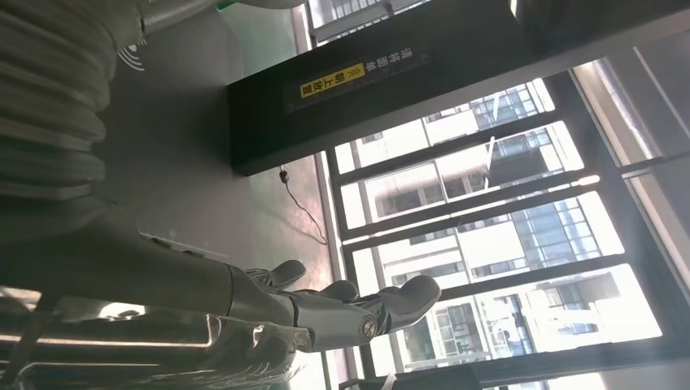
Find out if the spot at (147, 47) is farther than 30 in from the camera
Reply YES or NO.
NO
